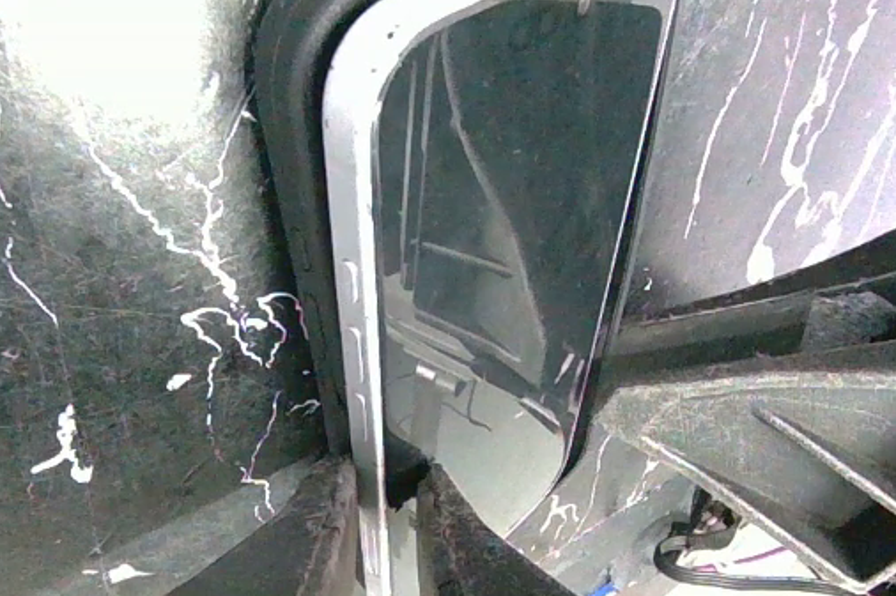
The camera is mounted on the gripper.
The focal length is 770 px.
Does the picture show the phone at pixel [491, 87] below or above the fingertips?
above
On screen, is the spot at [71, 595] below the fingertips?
yes
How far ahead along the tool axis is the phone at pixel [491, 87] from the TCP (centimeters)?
2.8 centimeters
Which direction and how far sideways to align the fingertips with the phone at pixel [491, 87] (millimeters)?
17 millimeters right
